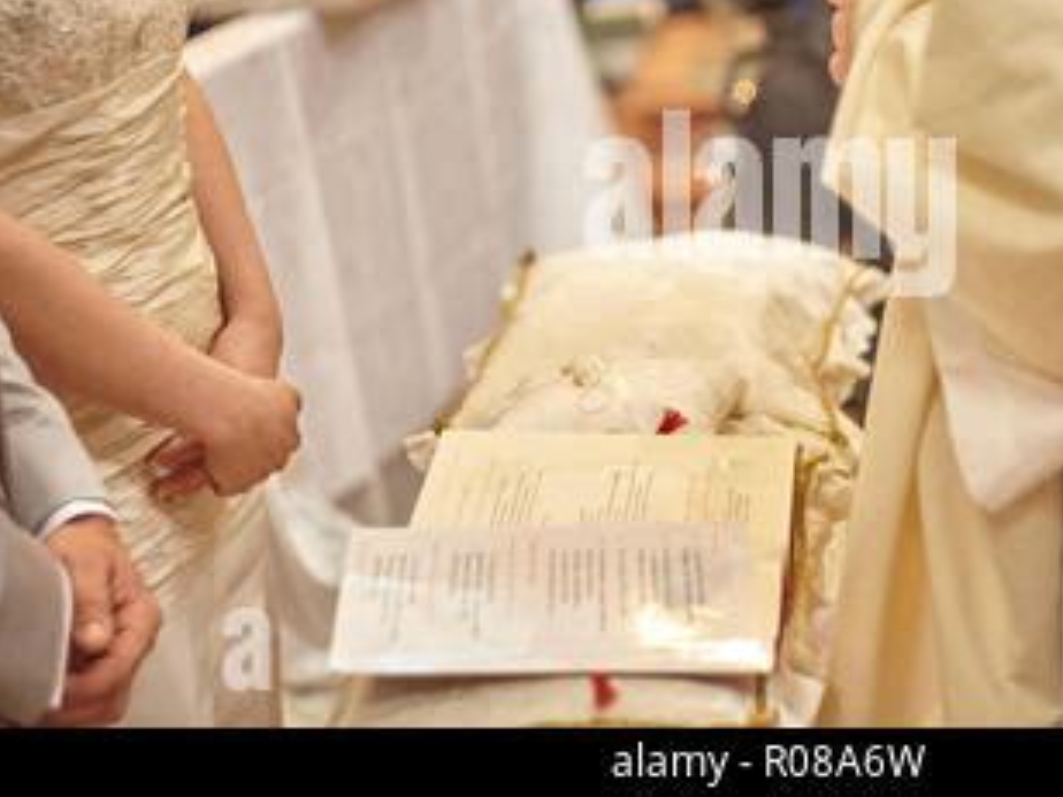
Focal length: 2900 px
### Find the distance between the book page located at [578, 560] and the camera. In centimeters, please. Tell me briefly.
Roughly 188cm.

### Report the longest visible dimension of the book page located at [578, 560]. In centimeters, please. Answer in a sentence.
My estimate is 29cm.

